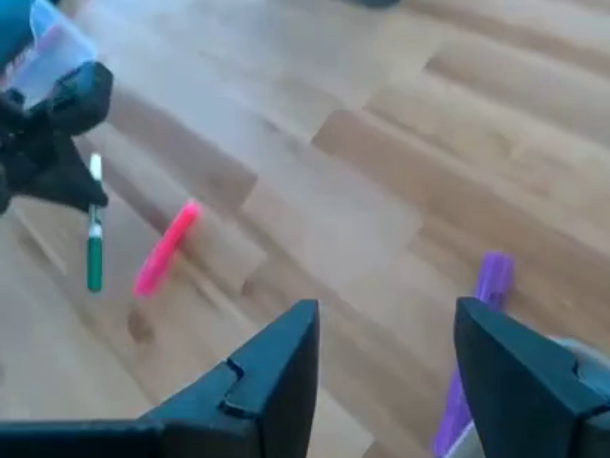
Q1. need distance the surface at (x=227, y=181) to the surface at (x=590, y=200)
A1. 26.8 cm

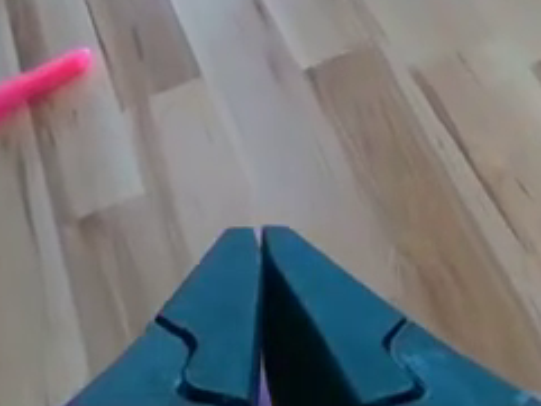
Q2. need distance the surface at (x=34, y=115) to the surface at (x=104, y=81)
A2. 3.9 cm

